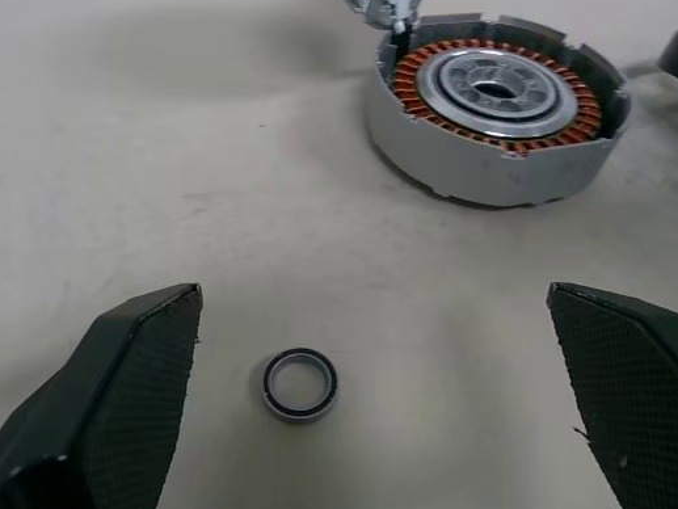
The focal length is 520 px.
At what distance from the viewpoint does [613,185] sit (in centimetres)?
19.3

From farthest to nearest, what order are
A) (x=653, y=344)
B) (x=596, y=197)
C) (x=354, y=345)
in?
(x=596, y=197), (x=354, y=345), (x=653, y=344)

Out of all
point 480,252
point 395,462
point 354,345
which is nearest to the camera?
point 395,462

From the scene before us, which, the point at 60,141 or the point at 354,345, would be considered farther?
the point at 60,141

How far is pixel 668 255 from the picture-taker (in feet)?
0.56

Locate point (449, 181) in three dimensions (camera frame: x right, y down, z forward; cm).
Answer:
(3.7, -2.5, 17.3)

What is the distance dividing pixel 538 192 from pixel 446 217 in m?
0.03

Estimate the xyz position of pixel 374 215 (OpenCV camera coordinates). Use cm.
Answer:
(1.2, -1.3, 17.5)

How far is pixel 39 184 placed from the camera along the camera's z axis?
0.570 feet

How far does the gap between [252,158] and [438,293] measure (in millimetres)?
85

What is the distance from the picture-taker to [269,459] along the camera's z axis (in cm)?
11.9

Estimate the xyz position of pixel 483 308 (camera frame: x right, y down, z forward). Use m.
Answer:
(0.042, 0.016, 0.151)

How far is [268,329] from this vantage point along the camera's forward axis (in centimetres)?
14.2

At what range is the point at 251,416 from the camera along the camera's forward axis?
12.6 cm

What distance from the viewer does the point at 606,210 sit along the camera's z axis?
18.3 centimetres

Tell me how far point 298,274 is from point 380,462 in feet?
0.20

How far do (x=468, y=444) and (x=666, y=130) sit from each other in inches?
6.90

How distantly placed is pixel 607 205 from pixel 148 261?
159 mm

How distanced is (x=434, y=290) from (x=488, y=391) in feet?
0.11

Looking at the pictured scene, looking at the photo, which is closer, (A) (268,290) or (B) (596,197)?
(A) (268,290)

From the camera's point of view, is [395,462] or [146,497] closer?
[146,497]

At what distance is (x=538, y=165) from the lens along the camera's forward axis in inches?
6.39

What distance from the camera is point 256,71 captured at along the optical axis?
0.746 feet
